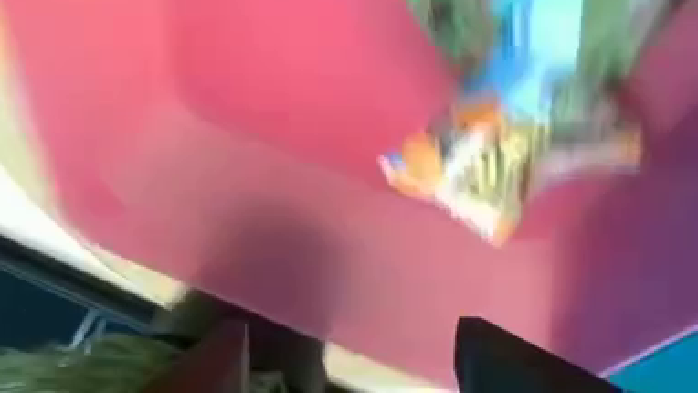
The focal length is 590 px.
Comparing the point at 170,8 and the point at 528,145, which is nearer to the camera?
the point at 528,145

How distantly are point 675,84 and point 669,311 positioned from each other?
60 mm

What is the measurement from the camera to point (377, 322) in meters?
0.210

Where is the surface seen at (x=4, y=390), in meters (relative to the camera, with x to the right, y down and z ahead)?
(-0.116, 0.065, 0.185)

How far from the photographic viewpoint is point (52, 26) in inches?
6.68

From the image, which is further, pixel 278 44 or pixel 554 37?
pixel 278 44

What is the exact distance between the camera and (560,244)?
0.228 meters

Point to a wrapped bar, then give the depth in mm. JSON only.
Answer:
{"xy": [508, 74], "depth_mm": 145}

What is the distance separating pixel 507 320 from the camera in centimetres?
21.5

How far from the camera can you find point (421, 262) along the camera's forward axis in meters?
0.225

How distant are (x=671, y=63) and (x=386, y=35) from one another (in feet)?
0.250

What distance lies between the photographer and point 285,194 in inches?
9.01

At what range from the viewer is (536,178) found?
0.162 meters

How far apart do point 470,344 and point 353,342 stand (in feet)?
0.362

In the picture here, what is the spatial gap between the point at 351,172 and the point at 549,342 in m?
0.095

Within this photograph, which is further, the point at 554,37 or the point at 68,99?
the point at 68,99

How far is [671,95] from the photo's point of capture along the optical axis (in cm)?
17.0

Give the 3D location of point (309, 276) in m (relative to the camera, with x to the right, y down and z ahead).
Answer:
(-0.015, 0.029, 0.214)
